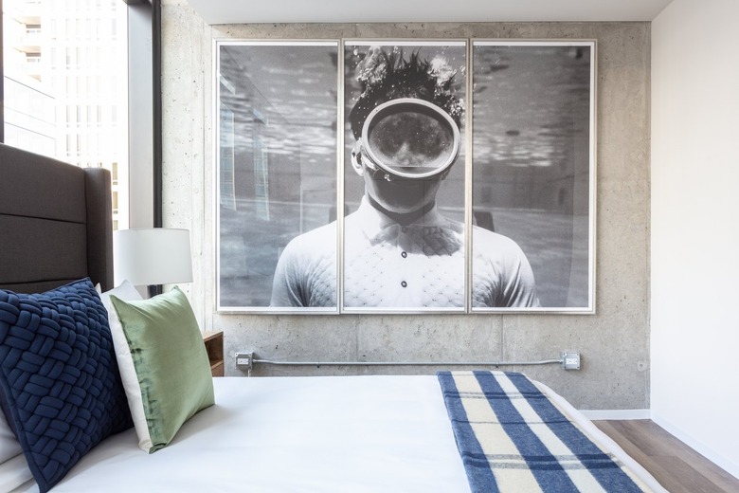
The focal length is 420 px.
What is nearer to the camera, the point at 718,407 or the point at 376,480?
the point at 376,480

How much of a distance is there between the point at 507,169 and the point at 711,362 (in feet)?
5.17

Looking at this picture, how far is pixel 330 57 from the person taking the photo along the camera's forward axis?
9.17ft

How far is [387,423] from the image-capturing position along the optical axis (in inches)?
53.3

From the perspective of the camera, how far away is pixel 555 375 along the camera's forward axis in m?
2.83

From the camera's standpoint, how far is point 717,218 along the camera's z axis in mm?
2250

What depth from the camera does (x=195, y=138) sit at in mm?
2848

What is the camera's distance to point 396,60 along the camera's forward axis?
2.79m

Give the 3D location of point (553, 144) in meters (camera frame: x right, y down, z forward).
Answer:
(1.23, -0.68, 2.80)

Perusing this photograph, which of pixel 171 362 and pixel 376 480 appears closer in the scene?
pixel 376 480

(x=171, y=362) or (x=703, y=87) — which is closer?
(x=171, y=362)

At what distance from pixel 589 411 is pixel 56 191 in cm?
325

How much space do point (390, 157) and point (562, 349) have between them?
1.73m

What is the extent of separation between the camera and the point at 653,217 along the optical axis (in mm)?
2805

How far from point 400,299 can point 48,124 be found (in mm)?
2124

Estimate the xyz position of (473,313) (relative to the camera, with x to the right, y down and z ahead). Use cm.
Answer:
(69, 45, 281)

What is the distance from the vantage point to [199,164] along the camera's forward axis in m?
2.85

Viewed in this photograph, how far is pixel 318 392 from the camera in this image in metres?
1.64

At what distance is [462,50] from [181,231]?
82.5 inches

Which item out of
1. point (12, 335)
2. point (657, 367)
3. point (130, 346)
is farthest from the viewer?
point (657, 367)

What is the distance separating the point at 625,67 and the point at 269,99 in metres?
2.41

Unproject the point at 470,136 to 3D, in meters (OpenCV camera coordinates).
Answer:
(0.67, -0.73, 2.78)

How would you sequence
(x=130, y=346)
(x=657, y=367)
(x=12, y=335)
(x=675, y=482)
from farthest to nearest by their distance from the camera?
(x=657, y=367) > (x=675, y=482) > (x=130, y=346) > (x=12, y=335)
